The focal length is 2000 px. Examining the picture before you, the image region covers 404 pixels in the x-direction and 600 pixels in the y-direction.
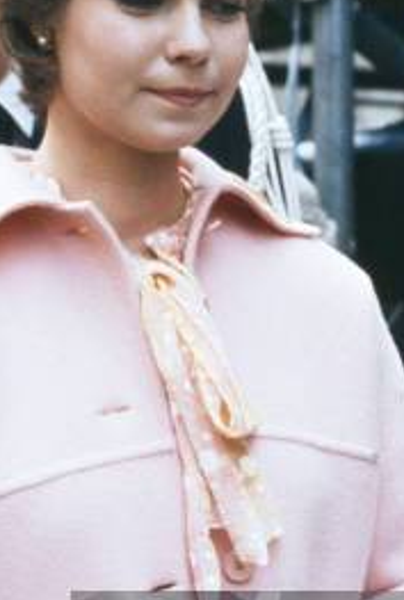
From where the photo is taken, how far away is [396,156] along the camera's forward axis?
15.5ft

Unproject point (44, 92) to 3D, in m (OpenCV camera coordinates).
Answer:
(-0.15, -0.19, 1.88)

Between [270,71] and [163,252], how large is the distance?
588 cm

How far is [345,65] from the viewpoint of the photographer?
15.1ft

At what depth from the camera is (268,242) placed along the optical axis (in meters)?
1.89

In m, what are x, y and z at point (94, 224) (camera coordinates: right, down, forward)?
(-0.09, -0.07, 1.76)

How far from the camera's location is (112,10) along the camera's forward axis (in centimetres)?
173

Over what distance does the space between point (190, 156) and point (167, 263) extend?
0.17m

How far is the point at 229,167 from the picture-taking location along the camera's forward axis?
265 centimetres

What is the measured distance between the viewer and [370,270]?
4841 millimetres

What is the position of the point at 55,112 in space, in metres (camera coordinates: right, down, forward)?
(-0.13, -0.17, 1.85)

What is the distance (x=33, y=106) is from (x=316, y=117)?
268 centimetres

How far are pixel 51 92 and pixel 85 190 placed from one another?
108mm

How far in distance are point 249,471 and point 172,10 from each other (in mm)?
401

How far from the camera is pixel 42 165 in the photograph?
6.07 ft

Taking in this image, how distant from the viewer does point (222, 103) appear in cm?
179

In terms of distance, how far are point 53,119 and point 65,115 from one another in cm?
2

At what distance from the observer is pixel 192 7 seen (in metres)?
1.73
